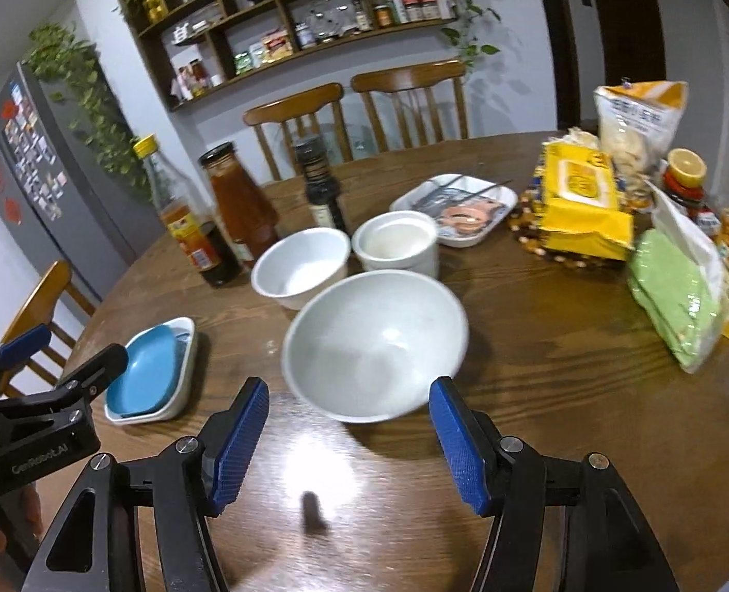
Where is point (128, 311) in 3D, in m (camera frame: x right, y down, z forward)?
(-0.448, 0.028, 0.485)

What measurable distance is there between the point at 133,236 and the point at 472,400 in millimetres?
1500

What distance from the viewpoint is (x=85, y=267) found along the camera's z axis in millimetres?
1099

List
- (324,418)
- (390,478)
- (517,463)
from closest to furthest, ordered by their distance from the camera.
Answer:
(517,463)
(390,478)
(324,418)

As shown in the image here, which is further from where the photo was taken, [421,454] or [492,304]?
[492,304]

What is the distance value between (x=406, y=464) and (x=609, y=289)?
27.0cm

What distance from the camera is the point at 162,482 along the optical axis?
56 millimetres

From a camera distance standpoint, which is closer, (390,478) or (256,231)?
(390,478)

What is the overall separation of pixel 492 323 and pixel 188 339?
1.157 feet

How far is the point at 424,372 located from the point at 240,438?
0.19m

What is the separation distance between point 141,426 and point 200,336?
0.474ft

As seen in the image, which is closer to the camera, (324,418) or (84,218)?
(324,418)

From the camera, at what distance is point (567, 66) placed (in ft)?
6.41

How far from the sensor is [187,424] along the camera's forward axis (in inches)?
11.05

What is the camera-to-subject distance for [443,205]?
1.252 ft

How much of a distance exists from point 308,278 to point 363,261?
11.1cm

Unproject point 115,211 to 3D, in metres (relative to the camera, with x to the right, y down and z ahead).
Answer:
(-1.081, -0.376, 1.040)

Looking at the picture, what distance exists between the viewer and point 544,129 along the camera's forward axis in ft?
4.10

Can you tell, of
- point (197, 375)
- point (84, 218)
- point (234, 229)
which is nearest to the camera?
point (197, 375)

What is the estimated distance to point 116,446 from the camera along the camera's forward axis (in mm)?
272

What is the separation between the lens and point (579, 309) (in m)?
0.26

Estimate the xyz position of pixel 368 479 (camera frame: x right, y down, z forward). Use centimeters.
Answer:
(0.5, 13.8, 21.1)

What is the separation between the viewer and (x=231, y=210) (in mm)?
357
